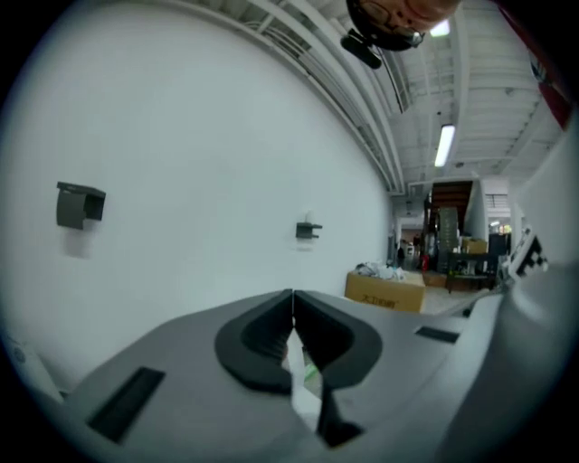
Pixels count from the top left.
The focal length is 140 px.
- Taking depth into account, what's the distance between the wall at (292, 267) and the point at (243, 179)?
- 58.1cm
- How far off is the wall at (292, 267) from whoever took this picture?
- 84.4cm
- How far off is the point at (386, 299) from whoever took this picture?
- 116.6cm
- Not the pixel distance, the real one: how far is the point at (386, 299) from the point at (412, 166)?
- 229.5cm
